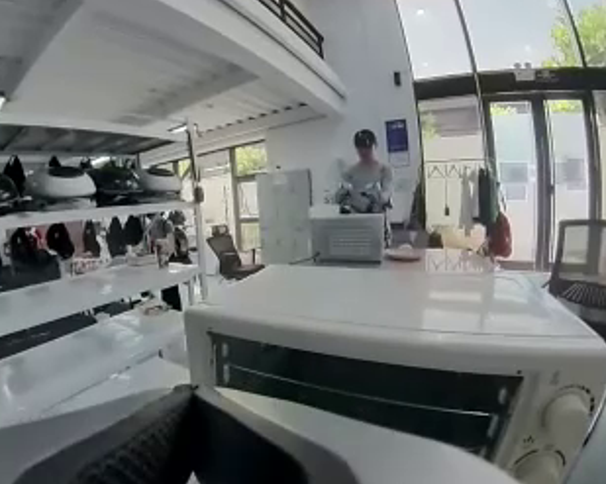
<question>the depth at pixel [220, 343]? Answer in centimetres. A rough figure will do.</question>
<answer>Roughly 33 centimetres from the viewpoint.</answer>
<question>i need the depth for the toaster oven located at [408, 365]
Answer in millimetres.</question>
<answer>Its depth is about 263 millimetres.</answer>
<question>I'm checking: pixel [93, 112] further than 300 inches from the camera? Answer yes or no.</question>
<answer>No</answer>
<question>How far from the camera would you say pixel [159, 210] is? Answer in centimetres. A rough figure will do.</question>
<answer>Estimated at 152 centimetres.</answer>
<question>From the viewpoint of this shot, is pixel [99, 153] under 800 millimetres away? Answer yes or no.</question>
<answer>No</answer>
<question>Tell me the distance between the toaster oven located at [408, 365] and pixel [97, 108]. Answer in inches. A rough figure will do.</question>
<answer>Estimated: 173 inches.</answer>
